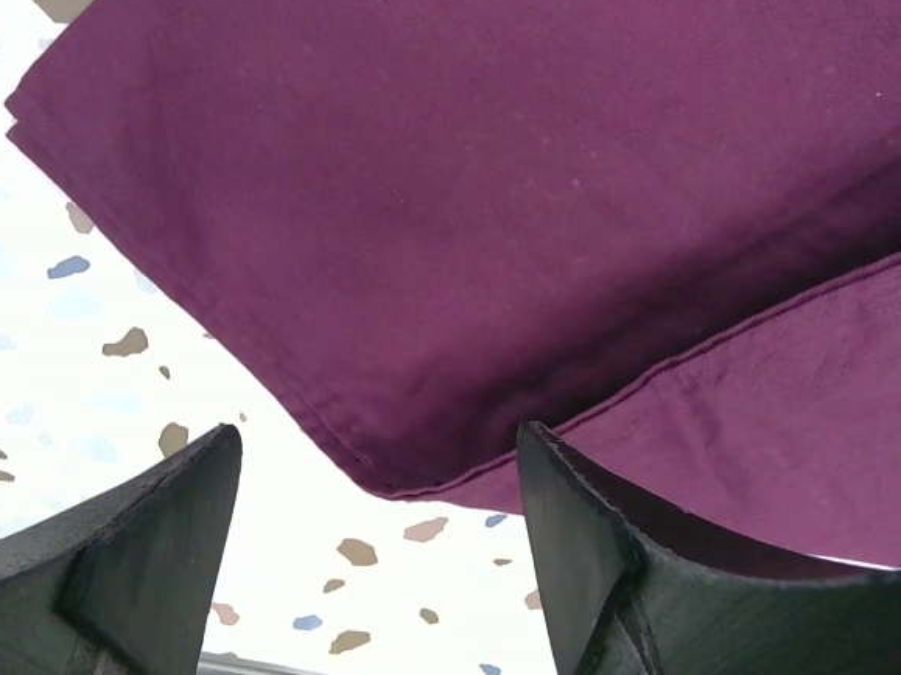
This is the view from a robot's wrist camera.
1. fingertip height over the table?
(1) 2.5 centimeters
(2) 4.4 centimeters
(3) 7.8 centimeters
(3)
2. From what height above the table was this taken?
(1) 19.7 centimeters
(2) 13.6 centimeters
(1)
